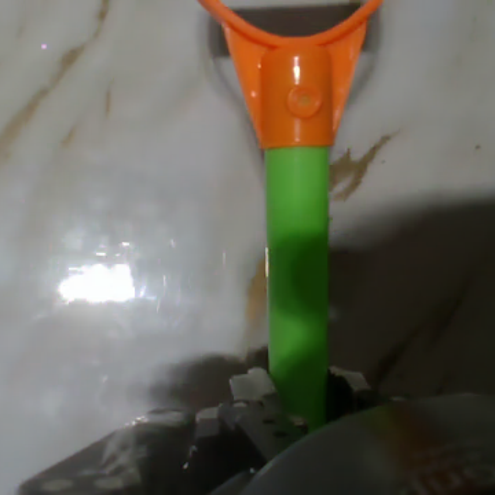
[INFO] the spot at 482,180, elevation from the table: 0 cm.
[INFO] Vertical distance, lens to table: 29 cm.
